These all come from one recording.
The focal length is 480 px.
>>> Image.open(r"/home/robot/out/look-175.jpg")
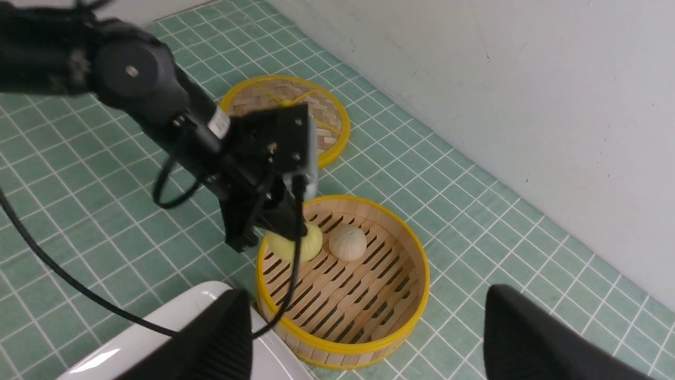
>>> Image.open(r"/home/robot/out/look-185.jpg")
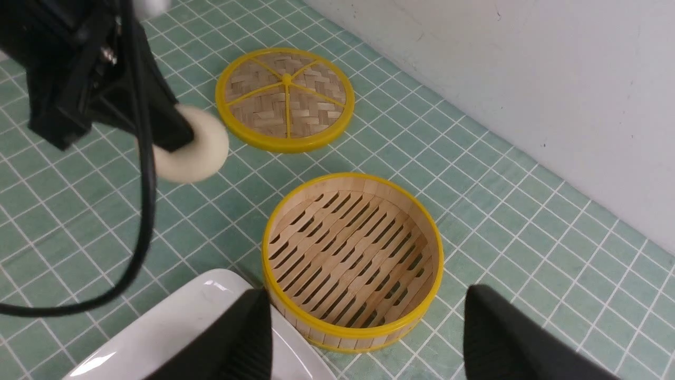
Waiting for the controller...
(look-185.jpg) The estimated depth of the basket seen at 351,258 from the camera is 615 mm.
